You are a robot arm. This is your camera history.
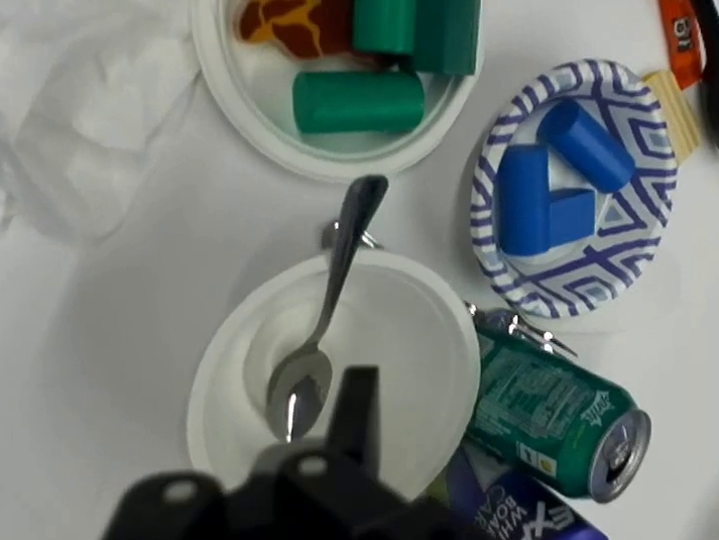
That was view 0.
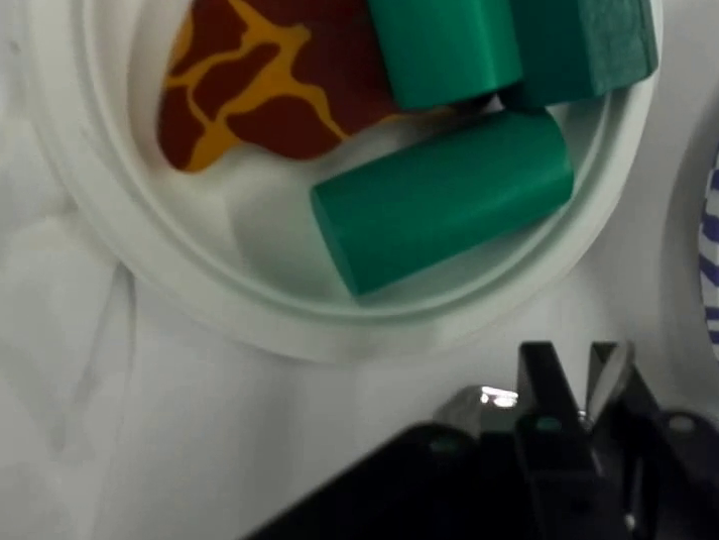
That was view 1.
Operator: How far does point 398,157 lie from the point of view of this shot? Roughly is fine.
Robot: 18 cm
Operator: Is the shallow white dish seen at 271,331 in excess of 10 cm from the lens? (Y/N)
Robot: Y
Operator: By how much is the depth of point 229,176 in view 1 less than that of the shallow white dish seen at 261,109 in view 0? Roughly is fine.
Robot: 19 cm
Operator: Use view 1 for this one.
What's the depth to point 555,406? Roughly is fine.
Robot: 13 cm
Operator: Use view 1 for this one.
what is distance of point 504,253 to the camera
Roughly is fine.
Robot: 20 cm
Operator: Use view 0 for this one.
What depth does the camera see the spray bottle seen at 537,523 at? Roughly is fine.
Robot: 34 cm
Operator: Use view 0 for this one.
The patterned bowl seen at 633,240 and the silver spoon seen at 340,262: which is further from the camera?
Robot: the patterned bowl
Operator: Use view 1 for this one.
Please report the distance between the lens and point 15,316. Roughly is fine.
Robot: 17 cm
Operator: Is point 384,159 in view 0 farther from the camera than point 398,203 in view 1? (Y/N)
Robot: Y
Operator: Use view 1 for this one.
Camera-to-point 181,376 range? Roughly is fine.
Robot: 20 cm
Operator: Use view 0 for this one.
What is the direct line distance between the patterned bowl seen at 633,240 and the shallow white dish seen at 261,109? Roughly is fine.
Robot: 25 cm
